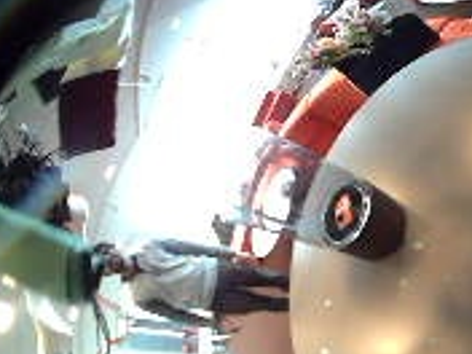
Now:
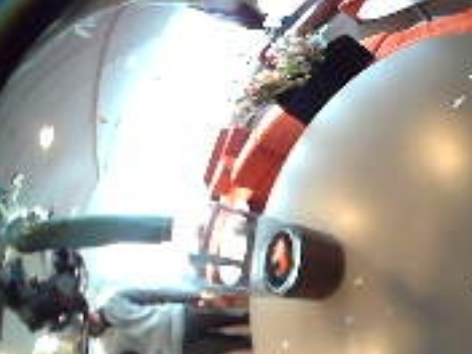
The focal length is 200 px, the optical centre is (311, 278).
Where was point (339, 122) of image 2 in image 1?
[408, 94]
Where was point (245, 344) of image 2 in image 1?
[272, 305]
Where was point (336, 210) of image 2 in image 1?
[401, 174]
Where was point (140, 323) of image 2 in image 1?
[173, 272]
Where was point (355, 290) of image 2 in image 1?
[413, 255]
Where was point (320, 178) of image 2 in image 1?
[384, 145]
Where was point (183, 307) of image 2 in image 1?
[217, 261]
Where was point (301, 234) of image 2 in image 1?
[370, 191]
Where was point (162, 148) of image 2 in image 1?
[206, 108]
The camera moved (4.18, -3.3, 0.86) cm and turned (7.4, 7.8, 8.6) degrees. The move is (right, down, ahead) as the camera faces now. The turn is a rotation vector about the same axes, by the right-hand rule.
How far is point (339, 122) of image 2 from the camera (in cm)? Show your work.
Same point in image 1: (408, 94)
Lens distortion: too large to triangulate
Depth ~ 36.2 cm
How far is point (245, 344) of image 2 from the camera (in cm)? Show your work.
Same point in image 1: (272, 305)
Lens distortion: small
Without the rotation = (272, 305) rotated by (-7.4, -7.8, -8.6) degrees = (248, 341)
Disparity in x = 248 - 245 = 3 px, too small to triangulate
Depth ~ 129.4 cm
